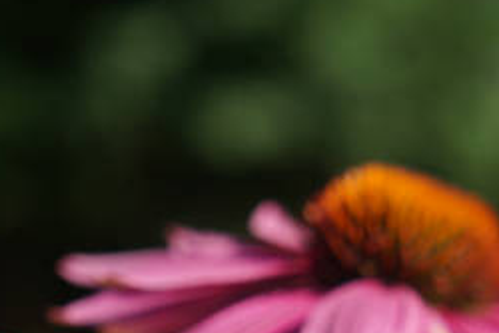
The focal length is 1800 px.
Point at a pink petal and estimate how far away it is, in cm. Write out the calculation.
Location: (176, 270)
Edges: (58, 270), (304, 266)
Span in pixels = √((304 - 58)² + (270 - 266)²) = 246 px
Actual span ≈ 3.5 cm
Depth = focal length · actual span / span in pixels = 1800 · 3.5 / 246 = 25.6 cm
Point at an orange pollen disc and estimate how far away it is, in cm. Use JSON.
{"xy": [416, 234], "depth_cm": 27.8}
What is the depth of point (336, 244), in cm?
27.5
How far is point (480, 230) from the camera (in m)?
0.286
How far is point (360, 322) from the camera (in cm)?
24.5
